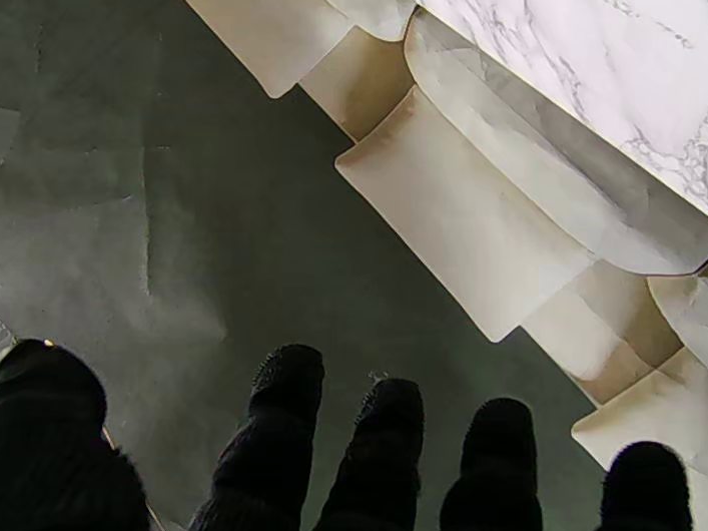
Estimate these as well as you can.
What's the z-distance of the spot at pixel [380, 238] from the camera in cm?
Roughly 68.7 centimeters.
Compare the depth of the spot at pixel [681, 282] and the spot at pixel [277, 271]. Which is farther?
The spot at pixel [277, 271].
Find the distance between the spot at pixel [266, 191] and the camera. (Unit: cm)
Roughly 71.4 centimeters.
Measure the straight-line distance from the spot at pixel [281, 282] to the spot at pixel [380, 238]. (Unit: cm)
Roughly 13.3 centimeters.
